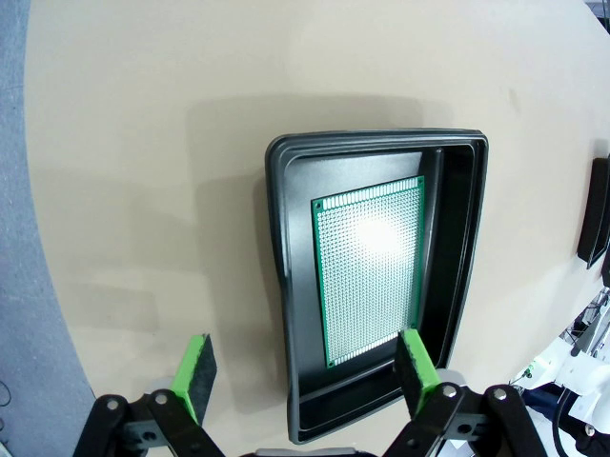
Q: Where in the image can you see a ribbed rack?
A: I can't find the ribbed rack in this picture.
Q: Find a green BCB. Give the pixel, then the depth in m.
A: x=372, y=276, 0.215 meters
Q: Is the point at x=183, y=64 nearer to the camera than the point at x=391, y=91, or the other way round?
A: the point at x=183, y=64
